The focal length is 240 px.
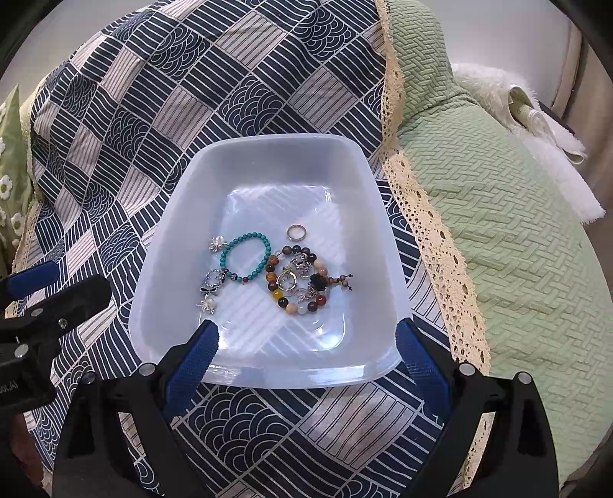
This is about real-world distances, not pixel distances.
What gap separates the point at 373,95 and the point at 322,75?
75 millimetres

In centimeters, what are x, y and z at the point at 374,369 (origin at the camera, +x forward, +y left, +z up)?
(12.8, -4.3, -7.0)

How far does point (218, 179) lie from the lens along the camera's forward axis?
0.290m

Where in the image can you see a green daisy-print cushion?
(7, 191)

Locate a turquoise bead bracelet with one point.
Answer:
[245, 258]

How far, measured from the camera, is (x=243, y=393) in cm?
17.1

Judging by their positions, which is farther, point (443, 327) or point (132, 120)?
point (132, 120)

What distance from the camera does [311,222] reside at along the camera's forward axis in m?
0.282

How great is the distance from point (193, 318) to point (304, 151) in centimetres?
23.9

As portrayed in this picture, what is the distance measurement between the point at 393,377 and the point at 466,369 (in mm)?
127

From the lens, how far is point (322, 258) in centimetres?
25.3

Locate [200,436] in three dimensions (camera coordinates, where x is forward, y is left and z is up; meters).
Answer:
(0.146, 0.091, -0.160)

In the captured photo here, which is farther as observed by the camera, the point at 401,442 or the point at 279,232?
the point at 279,232

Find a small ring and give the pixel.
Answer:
[297,231]

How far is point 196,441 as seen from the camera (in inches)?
5.63

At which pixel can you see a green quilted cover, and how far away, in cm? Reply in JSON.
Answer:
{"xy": [498, 229], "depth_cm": 18.0}

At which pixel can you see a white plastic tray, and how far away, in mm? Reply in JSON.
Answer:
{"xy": [276, 153], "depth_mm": 289}

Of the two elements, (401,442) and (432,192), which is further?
(432,192)

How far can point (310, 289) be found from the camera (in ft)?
0.748

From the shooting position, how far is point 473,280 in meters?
0.176

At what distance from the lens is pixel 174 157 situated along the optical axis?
29.5 cm

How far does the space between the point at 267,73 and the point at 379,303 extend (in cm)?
29.9
